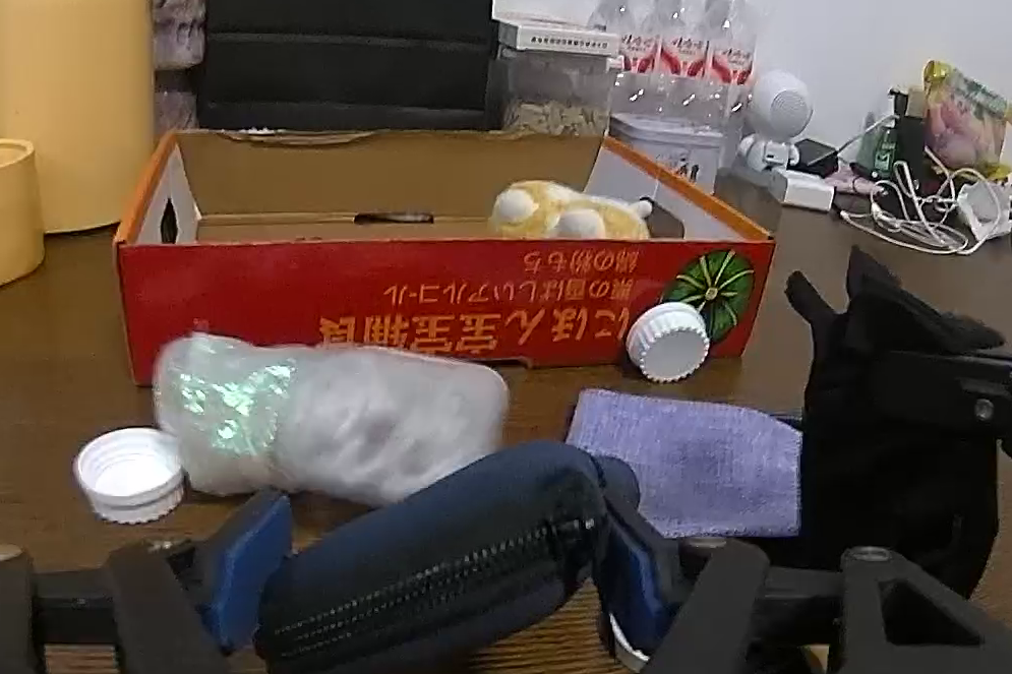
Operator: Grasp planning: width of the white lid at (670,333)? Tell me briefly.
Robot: That'd be about 4.0cm.
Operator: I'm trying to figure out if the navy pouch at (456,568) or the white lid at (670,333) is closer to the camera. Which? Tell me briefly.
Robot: The navy pouch sits closer.
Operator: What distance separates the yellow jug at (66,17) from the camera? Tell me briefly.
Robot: I'd estimate 43.9cm.
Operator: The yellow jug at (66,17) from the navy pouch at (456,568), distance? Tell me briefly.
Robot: Around 47.6cm, point to point.
